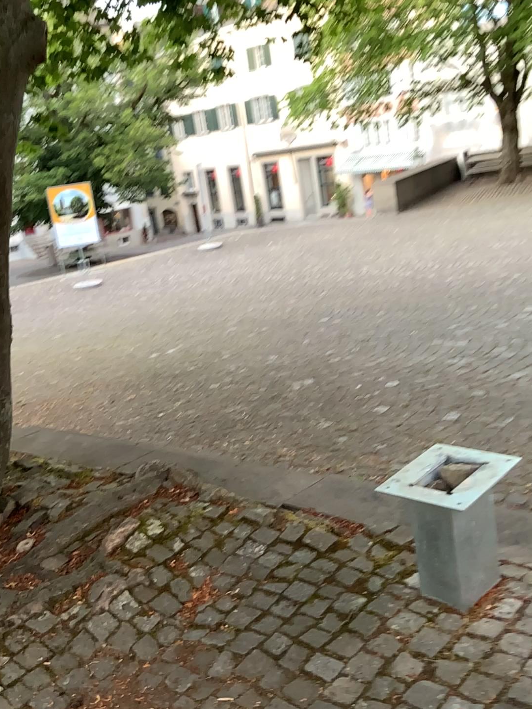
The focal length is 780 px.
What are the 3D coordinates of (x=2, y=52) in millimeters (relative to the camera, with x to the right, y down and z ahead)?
(-1037, -1189, 3031)

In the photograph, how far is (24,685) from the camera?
2399 millimetres

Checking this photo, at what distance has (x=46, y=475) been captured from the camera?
12.5 feet

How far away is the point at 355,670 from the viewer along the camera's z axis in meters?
2.25

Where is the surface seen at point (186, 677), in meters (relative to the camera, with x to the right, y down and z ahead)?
(-0.24, 0.96, 2.35)

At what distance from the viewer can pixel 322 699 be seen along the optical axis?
85.2 inches

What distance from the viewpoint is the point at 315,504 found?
131 inches

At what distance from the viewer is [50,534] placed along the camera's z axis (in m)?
3.20

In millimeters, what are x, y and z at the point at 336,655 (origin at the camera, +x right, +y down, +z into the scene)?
(207, 880, 2316)

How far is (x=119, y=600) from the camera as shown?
273 cm

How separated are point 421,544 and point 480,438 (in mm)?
1944

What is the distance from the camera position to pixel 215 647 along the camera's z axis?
96.3 inches

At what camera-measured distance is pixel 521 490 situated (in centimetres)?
359
